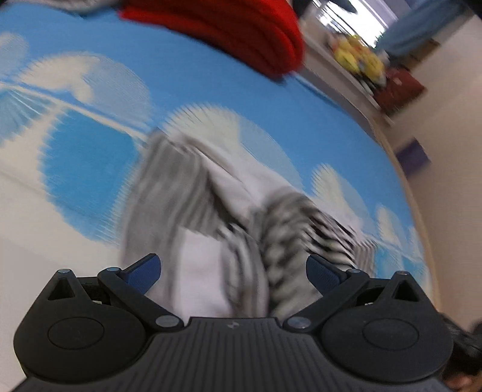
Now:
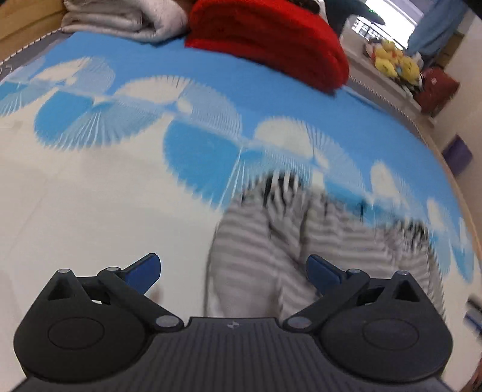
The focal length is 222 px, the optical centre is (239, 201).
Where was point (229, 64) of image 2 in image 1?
[162, 39]
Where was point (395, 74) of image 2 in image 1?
[356, 69]
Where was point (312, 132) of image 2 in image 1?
[245, 126]
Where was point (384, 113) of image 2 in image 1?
[338, 108]
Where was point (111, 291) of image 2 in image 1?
on the gripper
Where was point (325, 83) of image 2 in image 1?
[273, 69]
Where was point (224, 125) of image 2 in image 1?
[127, 116]
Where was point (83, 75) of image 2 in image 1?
out of view
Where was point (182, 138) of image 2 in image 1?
[69, 136]
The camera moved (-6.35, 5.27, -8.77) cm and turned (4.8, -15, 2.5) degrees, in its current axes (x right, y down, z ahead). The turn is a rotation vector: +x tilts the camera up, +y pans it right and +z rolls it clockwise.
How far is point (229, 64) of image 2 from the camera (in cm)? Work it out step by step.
Match in image 1: (162, 39)
Lens distortion: too large to triangulate
Estimated depth ≈ 60.0 cm
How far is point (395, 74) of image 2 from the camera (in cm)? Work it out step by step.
Match in image 1: (356, 69)
Lens distortion: too large to triangulate
Estimated depth ≈ 94.5 cm
